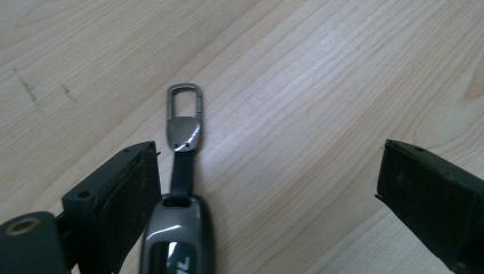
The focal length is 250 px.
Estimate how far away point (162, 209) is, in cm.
12.8
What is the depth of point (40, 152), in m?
0.157
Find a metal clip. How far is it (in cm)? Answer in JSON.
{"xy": [184, 127], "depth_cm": 14.6}
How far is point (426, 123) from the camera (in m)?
0.144
